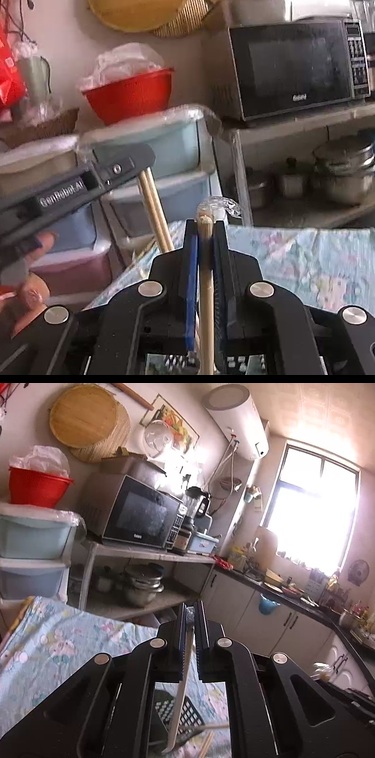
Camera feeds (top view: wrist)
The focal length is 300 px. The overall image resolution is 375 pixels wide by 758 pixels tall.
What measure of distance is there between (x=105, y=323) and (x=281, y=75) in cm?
82.3

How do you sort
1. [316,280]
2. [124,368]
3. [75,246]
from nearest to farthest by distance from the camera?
1. [124,368]
2. [316,280]
3. [75,246]

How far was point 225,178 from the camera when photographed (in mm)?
958

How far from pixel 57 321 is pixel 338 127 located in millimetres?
1383

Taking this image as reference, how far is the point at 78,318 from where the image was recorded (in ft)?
0.236

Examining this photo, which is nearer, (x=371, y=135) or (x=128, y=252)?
(x=128, y=252)

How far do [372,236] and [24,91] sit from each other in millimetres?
1134

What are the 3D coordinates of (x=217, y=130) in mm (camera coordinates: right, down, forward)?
(85, -159, 832)

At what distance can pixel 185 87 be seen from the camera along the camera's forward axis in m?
1.072

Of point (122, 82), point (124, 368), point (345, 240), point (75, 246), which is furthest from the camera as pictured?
point (75, 246)

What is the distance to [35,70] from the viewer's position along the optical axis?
0.926 m

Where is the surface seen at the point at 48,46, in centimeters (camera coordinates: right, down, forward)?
(-52.9, -50.8, 94.4)

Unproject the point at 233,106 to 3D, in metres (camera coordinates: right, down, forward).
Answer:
(0.129, -0.228, 0.820)

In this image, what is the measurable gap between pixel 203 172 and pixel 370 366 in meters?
0.790

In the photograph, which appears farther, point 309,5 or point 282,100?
point 309,5

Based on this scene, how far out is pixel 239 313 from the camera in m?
0.075

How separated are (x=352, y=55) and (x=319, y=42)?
0.452 feet

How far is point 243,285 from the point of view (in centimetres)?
8.5

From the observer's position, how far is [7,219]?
113 mm

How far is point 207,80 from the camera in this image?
103.2 centimetres

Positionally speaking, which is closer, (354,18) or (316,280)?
(316,280)

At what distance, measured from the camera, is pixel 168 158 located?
0.815 m

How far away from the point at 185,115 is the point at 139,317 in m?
0.714
